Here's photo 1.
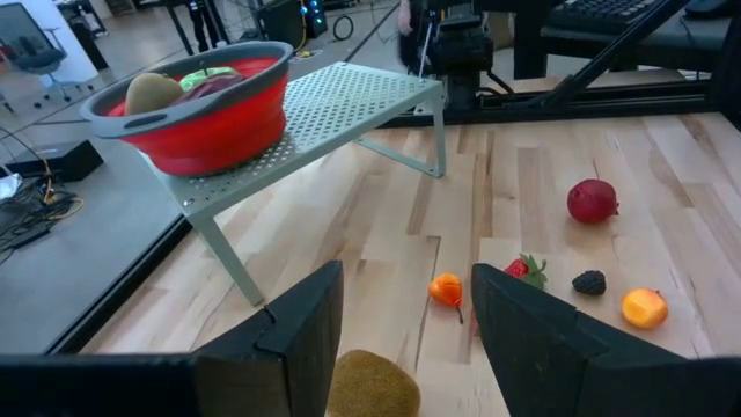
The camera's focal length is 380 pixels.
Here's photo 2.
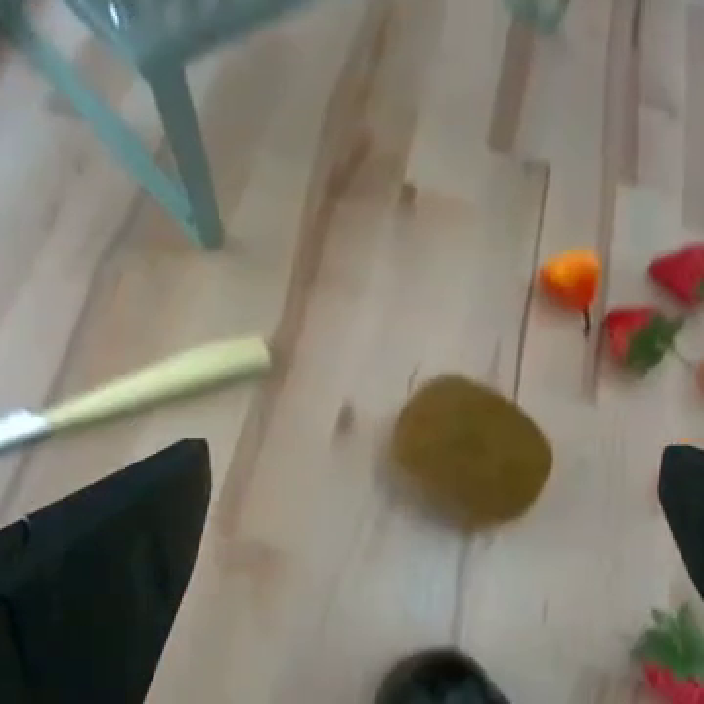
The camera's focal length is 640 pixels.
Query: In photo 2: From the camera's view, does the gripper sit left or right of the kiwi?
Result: Left.
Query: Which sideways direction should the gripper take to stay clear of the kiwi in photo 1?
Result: Right.
